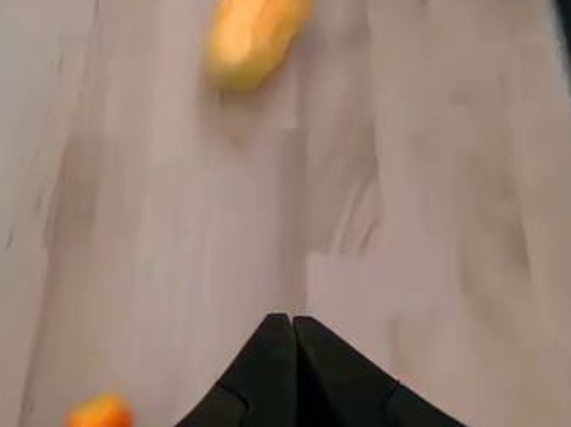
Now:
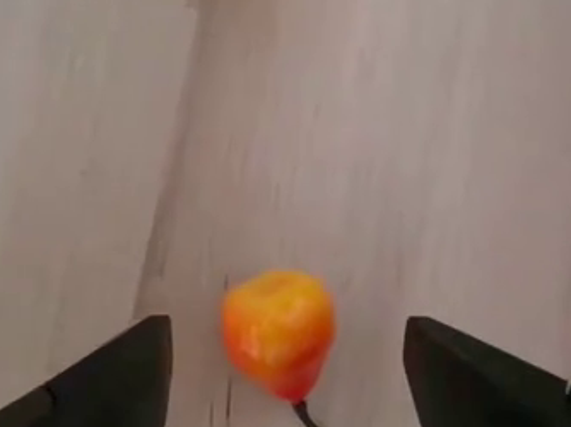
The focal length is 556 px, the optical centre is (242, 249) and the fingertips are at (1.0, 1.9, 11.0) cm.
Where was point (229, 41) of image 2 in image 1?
[68, 267]
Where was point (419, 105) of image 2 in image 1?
[181, 289]
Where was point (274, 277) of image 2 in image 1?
[97, 397]
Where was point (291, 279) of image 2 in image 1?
[105, 396]
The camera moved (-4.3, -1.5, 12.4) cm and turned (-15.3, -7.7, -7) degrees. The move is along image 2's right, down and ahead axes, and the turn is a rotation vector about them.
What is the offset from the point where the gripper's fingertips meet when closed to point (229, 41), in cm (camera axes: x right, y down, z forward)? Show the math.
In image 1: (68, 267)
Lens distortion: small
Corrected for the turn = (68, 267) rotated by (15.3, 7.7, 7) degrees = (151, 101)
Disparity in x = 151 - 229 = -78 px
Pixels from centre = 151 - 242 = -91 px
Depth = (focal length * move right - pixels from centre * move ahead) / disparity = (556 * (-4.3) - (-91) * 12.4) / (-78) = (-2390.8 - (-1128.4)) / (-78) = -1262.4 / (-78) = 16.2 cm
Right of the camera = (x - centre x) * depth / focal length = (229 - 242) * 16.2 / 556 = -0.4 cm
Down from the camera = (y - centre y) * depth / focal length = (41 - 249) * 16.2 / 556 = -6.1 cm
From the fingertips = (right, down, depth) - fingertips = (-0.4, -6.1, 16.2) - (1.0, 1.9, 11.0) = (-1.4, -8.0, 5.2) cm
Between the fingers? no
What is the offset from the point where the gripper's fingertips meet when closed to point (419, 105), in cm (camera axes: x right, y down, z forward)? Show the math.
In image 1: (181, 289)
Lens distortion: small
Corrected for the turn = (181, 289) rotated by (15.3, 7.7, 7) degrees = (261, 136)
Disparity in x = 261 - 419 = -158 px
Pixels from centre = 261 - 242 = 19 px
Depth = (focal length * move right - pixels from centre * move ahead) / disparity = (556 * (-4.3) - 19 * 12.4) / (-158) = (-2390.8 - 235.6) / (-158) = -2626.4 / (-158) = 16.6 cm
Right of the camera = (x - centre x) * depth / focal length = (419 - 242) * 16.6 / 556 = 5.3 cm
Down from the camera = (y - centre y) * depth / focal length = (105 - 249) * 16.6 / 556 = -4.3 cm
From the fingertips = (right, down, depth) - fingertips = (5.3, -4.3, 16.6) - (1.0, 1.9, 11.0) = (4.3, -6.2, 5.6) cm
Between the fingers? no
